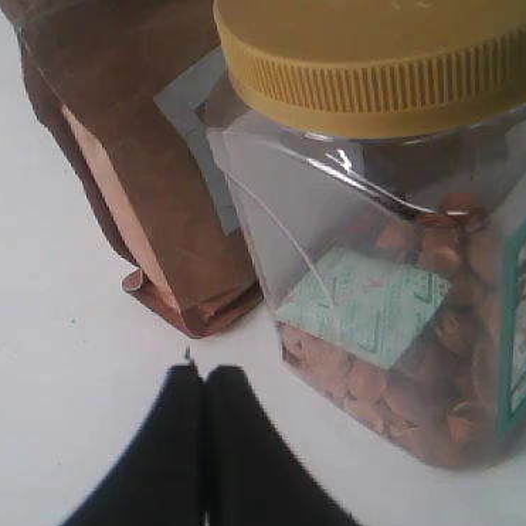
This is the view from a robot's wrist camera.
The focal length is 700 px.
[request] Say whether the lid at (363, 27) is left of the gripper.
[reply] no
[request] What lateral offset separates the bag at (115, 26) from the gripper's fingertips?
[reply] left by 29 millimetres
[request] What vertical correction in the tool frame aligns the tool tip with the lid at (363, 27)?
[reply] up by 60 millimetres
